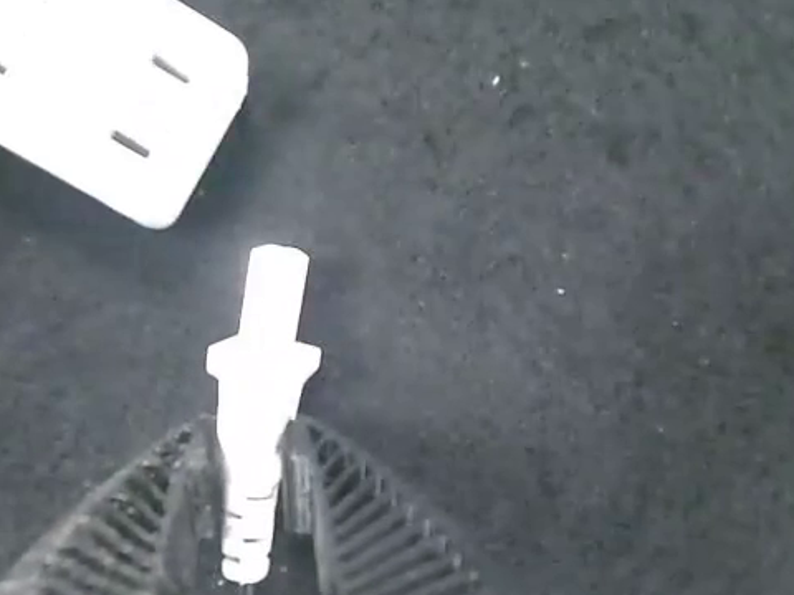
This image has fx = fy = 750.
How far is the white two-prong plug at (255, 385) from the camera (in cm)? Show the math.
Actual span ≈ 4.4 cm
Edge pixels: (223, 516), (291, 247)
Span in the image = √((291 - 223)² + (516 - 247)²) = 277 px
Depth = focal length × actual span / span in the image = 750 × 4.4 / 277 = 11.9 cm
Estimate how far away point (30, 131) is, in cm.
10.2
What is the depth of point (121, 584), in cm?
8.9
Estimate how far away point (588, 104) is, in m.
0.126
